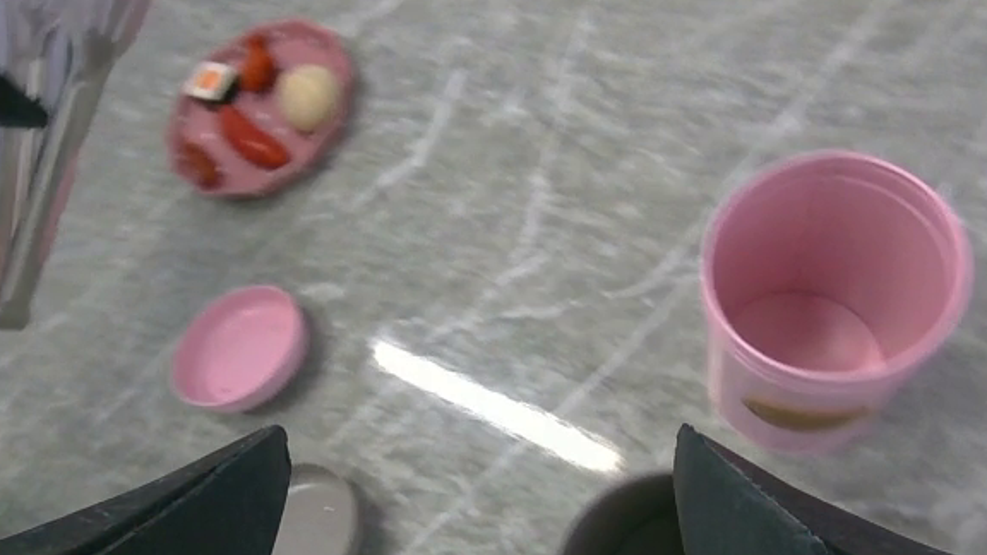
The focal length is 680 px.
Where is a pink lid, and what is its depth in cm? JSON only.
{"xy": [242, 348], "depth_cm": 55.0}
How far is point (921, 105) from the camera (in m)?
0.456
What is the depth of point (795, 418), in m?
0.330
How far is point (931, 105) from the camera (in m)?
0.453
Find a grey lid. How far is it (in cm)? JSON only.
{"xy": [314, 552], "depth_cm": 47.5}
